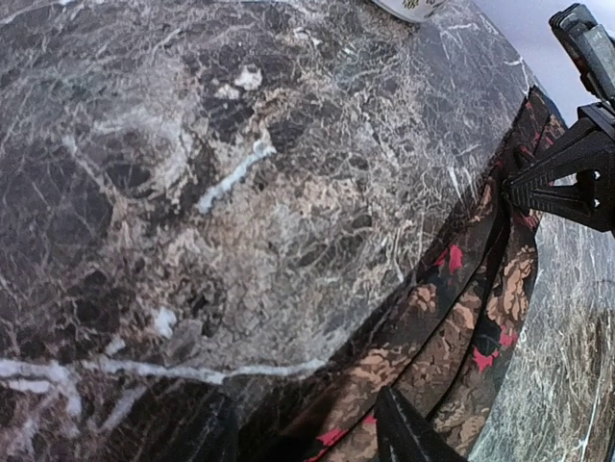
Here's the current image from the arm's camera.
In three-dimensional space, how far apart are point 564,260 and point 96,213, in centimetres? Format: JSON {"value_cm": 33.9}
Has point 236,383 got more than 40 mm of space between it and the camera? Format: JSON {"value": true}
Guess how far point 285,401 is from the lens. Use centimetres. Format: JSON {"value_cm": 10.5}
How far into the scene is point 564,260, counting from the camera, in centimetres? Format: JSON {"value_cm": 23.2}
